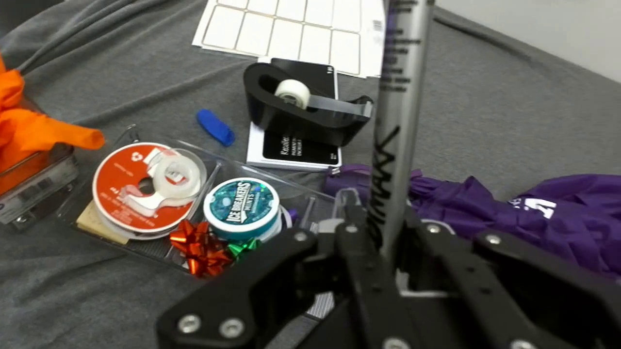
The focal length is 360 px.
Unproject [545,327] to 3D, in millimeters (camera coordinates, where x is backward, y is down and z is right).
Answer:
(-103, 44, 68)

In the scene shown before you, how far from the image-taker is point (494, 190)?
1.689 feet

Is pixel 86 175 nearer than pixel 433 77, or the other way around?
pixel 86 175

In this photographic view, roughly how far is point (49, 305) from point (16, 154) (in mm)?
145

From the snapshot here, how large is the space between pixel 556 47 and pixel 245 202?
2.443ft

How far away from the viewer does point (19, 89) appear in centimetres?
33.0

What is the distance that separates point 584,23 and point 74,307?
0.93 m

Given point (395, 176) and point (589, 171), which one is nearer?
point (395, 176)

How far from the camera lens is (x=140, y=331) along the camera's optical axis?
34.1 cm

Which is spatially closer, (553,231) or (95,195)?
(95,195)

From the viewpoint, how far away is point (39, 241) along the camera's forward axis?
36.0 cm

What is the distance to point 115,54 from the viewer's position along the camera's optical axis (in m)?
0.52

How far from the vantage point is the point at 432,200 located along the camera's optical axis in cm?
43.0

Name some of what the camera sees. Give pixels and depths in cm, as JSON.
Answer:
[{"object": "marker", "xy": [399, 111], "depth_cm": 11.9}, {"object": "mint tin", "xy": [241, 209], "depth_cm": 36.4}]

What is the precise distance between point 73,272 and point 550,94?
0.79 m

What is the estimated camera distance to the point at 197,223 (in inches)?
14.42

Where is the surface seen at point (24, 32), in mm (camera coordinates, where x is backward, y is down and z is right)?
(-490, -199, -393)

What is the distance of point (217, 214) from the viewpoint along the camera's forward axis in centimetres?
35.6
